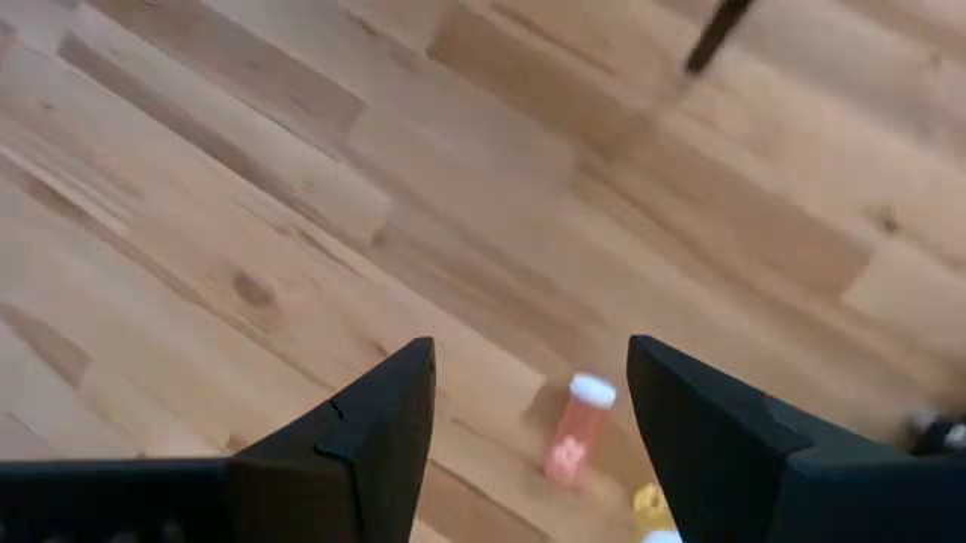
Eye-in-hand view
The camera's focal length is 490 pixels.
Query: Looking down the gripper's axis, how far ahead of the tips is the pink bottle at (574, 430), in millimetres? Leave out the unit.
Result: 161
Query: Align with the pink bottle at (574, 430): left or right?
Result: right
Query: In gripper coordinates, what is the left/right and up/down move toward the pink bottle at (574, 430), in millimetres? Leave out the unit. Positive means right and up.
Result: [42, -149]
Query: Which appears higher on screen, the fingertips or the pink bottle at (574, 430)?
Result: the fingertips
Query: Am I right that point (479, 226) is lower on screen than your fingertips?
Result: no
